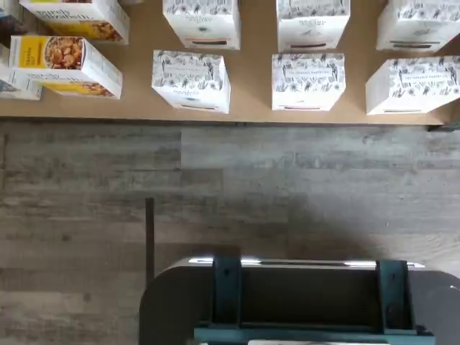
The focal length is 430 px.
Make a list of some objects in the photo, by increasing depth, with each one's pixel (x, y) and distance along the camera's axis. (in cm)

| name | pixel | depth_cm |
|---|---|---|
| white patterned box | [420, 85] | 71.4 |
| white patterned box | [301, 82] | 73.4 |
| white patterned box | [189, 80] | 74.8 |
| yellow and white granola box | [64, 65] | 75.0 |
| white patterned box | [409, 25] | 76.1 |
| white patterned box | [303, 25] | 77.6 |
| white patterned box | [198, 24] | 80.3 |
| yellow and white granola box | [102, 20] | 82.4 |
| white patterned box | [14, 84] | 85.5 |

